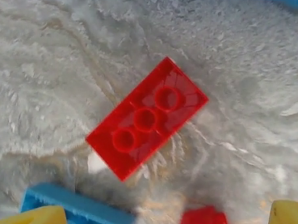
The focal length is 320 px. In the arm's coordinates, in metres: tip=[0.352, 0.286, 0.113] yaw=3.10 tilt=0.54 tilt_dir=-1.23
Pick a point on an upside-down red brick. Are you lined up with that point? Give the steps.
Upside-down red brick: at (148, 117)
Going straight down, the gripper lands at: (201, 168)
Gap right in the picture ~ -0.025 m
Gap up in the picture ~ 0.030 m
Picture right, in the arm's axes = (cos(yaw), sin(yaw)) = (cos(3.10), sin(3.10)) = (-0.999, 0.042)
Picture up, in the arm's axes = (-sin(yaw), cos(yaw)) = (-0.042, -0.999)
Move = gap right * picture right + gap up * picture up = -0.025 * (-0.999, 0.042) + 0.030 * (-0.042, -0.999) = (0.024, -0.031) m
Goal = tip + move = (0.352, 0.286) + (0.024, -0.031) = (0.376, 0.255) m
Distance to move = sqrt(0.024**2 + (-0.031)**2) = 0.039 m
Lined up (within 0.02 m)? 0.039 >= 0.02, so no
